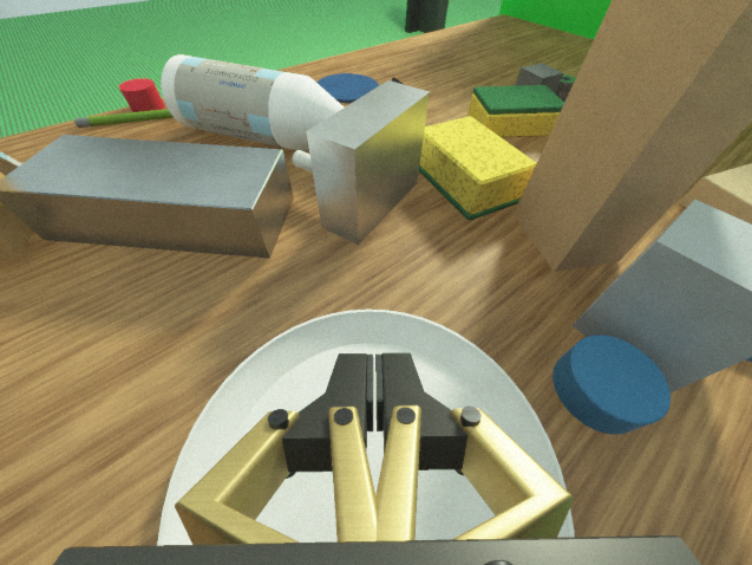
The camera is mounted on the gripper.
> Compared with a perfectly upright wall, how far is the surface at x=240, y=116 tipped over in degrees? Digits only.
8
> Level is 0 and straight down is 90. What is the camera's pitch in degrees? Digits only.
52
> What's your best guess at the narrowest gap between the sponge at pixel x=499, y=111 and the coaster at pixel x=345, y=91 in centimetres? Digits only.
12.4
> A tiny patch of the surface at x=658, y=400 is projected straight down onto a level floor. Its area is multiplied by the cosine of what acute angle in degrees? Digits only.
0
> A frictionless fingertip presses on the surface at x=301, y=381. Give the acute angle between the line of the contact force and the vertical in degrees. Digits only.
0
